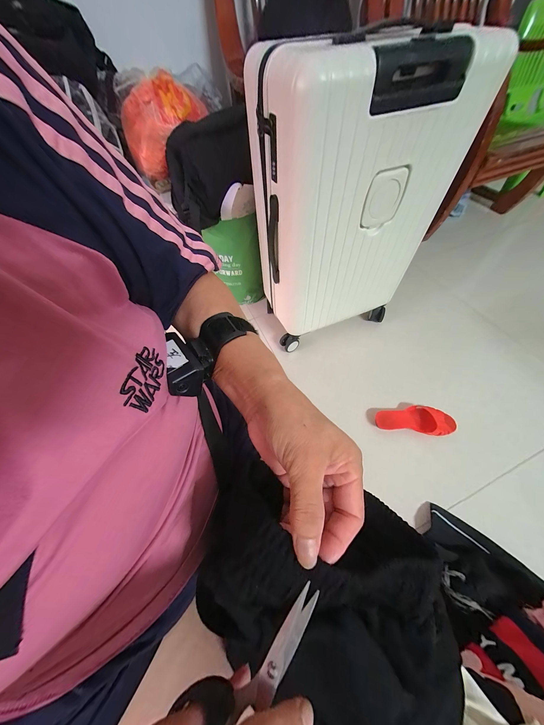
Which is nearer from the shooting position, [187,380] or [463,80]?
[187,380]

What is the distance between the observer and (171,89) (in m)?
0.62

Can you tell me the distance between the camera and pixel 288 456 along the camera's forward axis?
0.15m

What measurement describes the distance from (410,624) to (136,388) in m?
0.26

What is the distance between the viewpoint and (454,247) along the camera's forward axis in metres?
1.09

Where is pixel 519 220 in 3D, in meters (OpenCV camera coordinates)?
(1.280, -0.734, 1.188)

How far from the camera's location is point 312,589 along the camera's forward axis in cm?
13.4

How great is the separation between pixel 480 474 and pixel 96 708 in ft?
2.61

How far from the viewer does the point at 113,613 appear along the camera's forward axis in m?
0.17

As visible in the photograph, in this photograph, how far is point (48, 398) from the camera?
0.12 meters

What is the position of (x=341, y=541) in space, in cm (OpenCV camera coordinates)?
(4.4, 11.2, 14.4)

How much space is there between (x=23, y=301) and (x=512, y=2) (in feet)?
8.40

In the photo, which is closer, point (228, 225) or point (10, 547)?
point (10, 547)

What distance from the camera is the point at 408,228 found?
574 mm

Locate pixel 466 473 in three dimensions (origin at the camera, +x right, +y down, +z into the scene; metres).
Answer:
(0.503, 0.286, 0.593)

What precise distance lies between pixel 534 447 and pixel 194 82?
5.342 ft

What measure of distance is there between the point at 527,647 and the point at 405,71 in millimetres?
958

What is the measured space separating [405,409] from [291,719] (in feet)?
2.19

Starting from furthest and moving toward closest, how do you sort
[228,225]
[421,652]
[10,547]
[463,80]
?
[228,225]
[463,80]
[421,652]
[10,547]

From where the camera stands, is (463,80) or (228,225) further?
(228,225)

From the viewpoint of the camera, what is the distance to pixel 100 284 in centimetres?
15.5

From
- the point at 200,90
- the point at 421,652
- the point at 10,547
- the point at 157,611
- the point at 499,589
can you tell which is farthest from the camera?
the point at 200,90

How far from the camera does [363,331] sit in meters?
0.86
